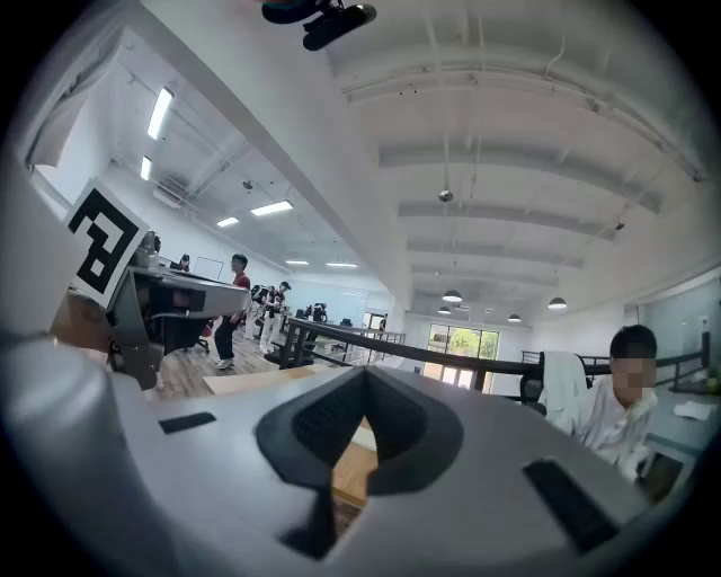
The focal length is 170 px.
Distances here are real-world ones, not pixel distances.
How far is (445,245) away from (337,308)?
12.869ft

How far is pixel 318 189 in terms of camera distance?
1469 millimetres

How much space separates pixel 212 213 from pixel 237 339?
3.94 metres

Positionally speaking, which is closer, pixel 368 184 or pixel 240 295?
pixel 240 295

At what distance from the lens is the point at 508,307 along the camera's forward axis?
16.913 feet

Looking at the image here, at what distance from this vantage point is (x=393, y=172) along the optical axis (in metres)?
2.63

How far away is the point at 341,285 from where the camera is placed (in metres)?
5.92

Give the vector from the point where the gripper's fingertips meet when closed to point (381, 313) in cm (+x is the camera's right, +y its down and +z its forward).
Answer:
(53.0, 98.5, 540.8)

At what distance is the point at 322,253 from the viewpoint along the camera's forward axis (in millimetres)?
6102

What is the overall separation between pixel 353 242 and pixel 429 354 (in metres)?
1.83

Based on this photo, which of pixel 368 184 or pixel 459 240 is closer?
pixel 368 184

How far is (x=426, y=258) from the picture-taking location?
16.557 feet

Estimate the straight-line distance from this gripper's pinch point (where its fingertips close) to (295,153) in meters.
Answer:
1.61

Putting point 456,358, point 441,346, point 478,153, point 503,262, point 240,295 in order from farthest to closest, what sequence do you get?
1. point 441,346
2. point 503,262
3. point 478,153
4. point 456,358
5. point 240,295

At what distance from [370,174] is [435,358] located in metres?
2.52

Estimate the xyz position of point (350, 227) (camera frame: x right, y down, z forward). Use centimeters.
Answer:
(-18.6, -70.9, 211.5)

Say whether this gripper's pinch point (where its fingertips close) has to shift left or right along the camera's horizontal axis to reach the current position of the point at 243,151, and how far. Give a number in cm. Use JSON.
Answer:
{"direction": "left", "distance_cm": 210.3}

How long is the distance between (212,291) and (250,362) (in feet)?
10.45

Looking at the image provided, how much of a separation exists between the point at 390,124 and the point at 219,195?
14.928 feet

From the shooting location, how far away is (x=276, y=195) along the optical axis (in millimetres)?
3402

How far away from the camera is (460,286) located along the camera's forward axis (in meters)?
5.64

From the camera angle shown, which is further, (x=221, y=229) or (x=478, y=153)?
(x=221, y=229)

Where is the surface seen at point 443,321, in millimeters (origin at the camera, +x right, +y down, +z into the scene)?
(2770, 1405, 5667)

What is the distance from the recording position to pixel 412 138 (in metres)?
1.97

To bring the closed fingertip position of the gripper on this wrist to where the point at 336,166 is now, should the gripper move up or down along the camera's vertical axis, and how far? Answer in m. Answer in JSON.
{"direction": "up", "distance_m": 1.309}

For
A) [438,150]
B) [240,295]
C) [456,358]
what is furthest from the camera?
[438,150]

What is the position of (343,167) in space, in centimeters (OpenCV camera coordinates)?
(-25.6, -131.1, 171.6)
